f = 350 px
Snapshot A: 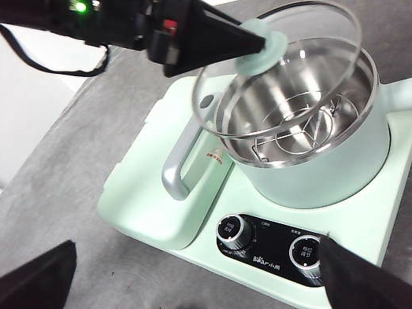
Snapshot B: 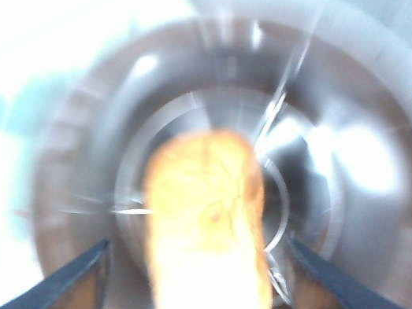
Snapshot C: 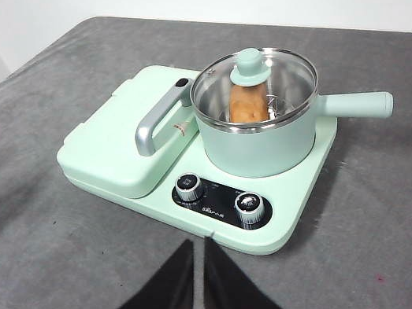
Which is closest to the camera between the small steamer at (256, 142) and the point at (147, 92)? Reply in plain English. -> The small steamer at (256, 142).
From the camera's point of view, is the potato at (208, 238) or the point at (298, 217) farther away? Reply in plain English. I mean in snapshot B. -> Farther: the point at (298, 217)
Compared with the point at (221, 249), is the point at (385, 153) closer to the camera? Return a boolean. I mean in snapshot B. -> false
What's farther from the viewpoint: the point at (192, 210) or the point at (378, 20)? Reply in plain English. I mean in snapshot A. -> Looks like the point at (378, 20).
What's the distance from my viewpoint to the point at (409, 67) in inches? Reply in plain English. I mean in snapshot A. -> Maybe 18.6 inches.
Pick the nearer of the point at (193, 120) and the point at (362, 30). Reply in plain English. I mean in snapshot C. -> The point at (193, 120), I think.
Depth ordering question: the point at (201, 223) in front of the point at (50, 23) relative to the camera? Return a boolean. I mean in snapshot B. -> true
